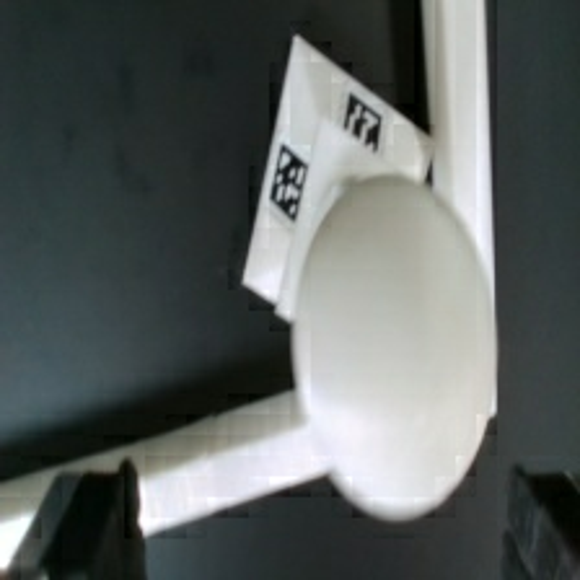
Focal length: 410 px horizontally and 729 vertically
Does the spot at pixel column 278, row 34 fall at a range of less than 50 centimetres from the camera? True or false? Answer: True.
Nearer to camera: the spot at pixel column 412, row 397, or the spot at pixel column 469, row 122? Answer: The spot at pixel column 412, row 397.
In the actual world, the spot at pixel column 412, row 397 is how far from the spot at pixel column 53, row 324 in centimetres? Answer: 22.9 centimetres.
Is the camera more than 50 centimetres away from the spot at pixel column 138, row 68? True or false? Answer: False.
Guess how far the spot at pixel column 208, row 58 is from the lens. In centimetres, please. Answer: 22.9 centimetres.
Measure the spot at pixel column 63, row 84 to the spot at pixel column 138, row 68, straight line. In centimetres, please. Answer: 4.2 centimetres.
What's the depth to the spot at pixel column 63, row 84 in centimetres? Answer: 22.9 centimetres.
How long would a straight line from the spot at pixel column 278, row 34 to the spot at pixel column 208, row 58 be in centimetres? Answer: 4.0 centimetres.
